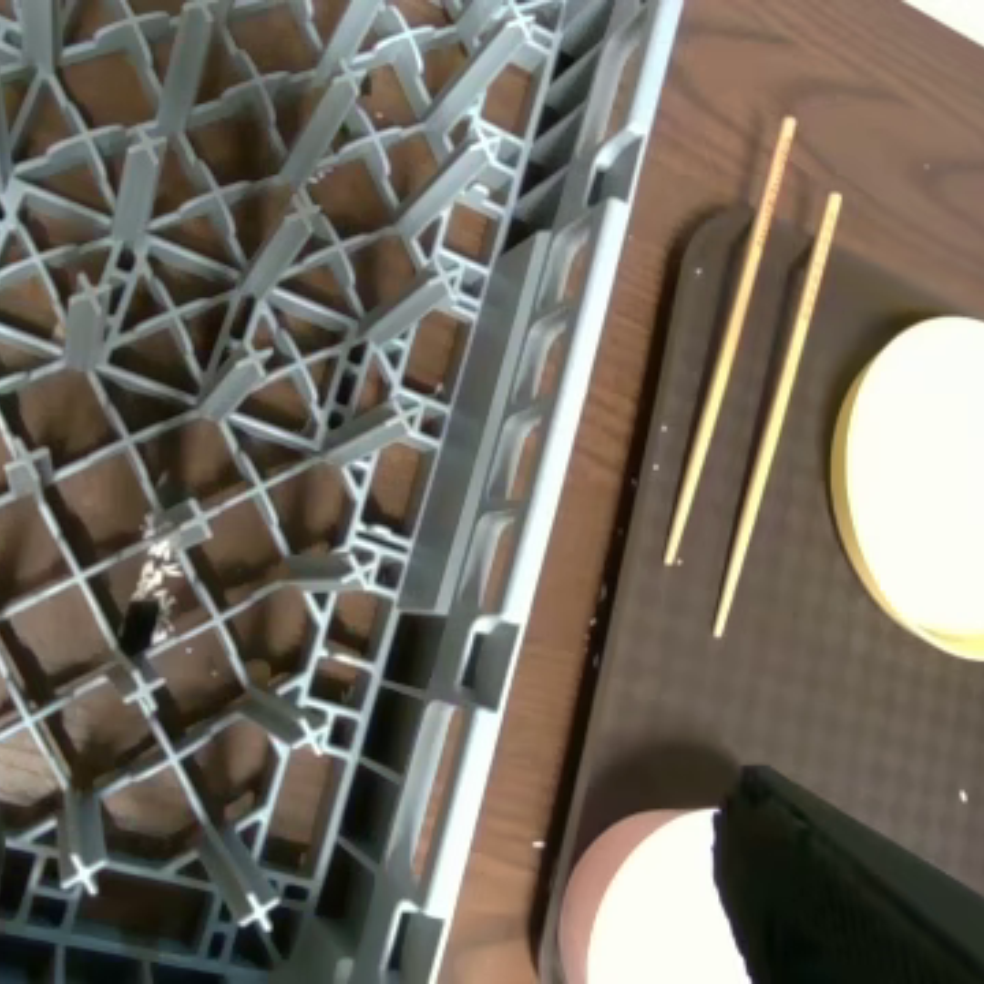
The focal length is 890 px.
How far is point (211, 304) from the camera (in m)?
0.35
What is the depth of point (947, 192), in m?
0.52
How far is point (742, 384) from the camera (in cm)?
45.3
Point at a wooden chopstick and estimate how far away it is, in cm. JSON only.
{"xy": [832, 209], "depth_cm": 46.4}
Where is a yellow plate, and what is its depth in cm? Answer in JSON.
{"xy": [960, 460], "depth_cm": 49.1}
